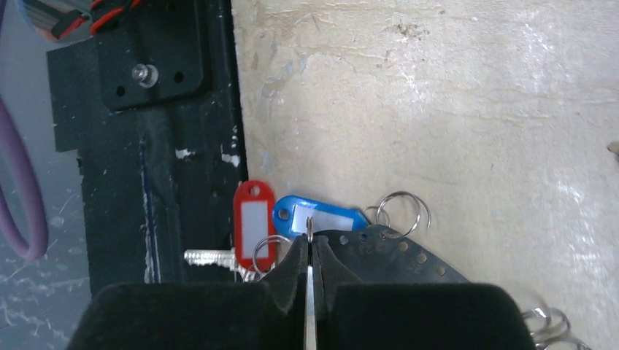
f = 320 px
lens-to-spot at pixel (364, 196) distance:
6 inches.
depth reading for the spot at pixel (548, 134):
5 inches.
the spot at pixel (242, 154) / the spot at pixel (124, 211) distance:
3 inches.
